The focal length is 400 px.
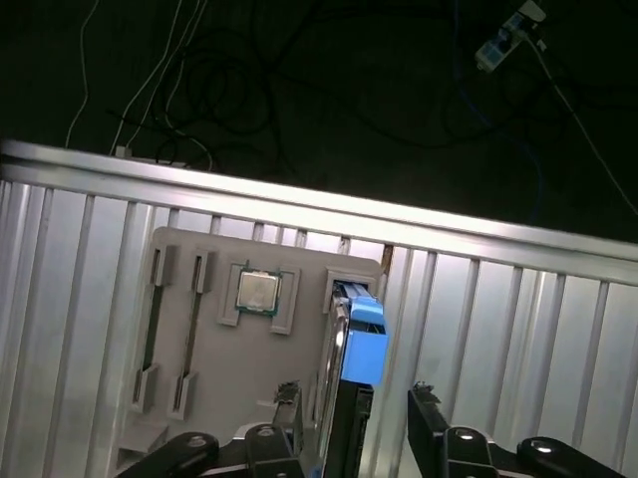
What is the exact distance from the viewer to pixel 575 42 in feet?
3.79

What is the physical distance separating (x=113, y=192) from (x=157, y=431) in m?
0.22

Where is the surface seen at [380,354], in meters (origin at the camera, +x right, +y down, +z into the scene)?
(0.031, 0.056, 0.200)

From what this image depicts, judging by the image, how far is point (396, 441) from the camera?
0.36 meters

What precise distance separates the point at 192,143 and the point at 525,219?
3.396 feet

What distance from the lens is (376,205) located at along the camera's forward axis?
1.173 ft

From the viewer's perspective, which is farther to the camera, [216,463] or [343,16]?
[343,16]

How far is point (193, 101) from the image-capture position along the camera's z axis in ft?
3.93

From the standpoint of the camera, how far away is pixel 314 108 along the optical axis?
1.18 meters

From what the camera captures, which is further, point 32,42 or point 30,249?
point 32,42

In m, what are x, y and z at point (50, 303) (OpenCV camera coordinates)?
(-0.249, 0.055, 0.363)

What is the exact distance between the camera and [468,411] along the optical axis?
1.173 feet

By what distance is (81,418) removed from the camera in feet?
1.19

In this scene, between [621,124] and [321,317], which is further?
[621,124]

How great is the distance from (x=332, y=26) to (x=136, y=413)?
45.91 inches

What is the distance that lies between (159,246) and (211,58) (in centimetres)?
105.0

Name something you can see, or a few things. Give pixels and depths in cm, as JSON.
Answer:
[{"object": "grey plate", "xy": [255, 377], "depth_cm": 35.3}]

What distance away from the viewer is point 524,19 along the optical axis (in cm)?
113.7
